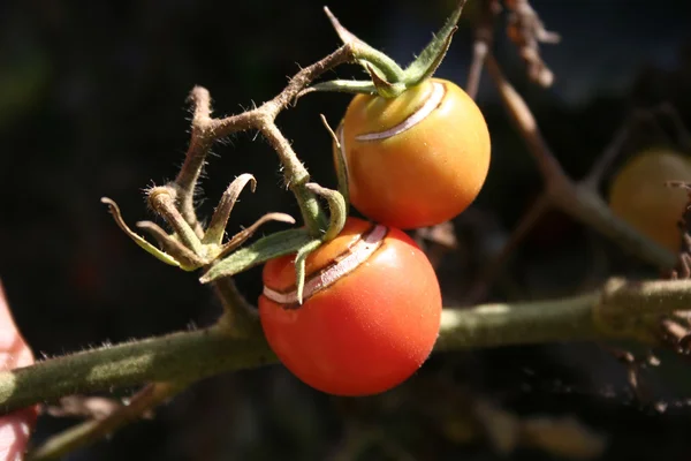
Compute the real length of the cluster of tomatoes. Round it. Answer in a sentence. Measured end to end, the cluster of tomatoes is approximately 2 inches.
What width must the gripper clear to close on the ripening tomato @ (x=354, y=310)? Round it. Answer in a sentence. The breadth of the ripening tomato @ (x=354, y=310) is about 1 inch.
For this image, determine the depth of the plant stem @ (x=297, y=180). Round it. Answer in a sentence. The plant stem @ (x=297, y=180) has a depth from the camera of 7 inches.
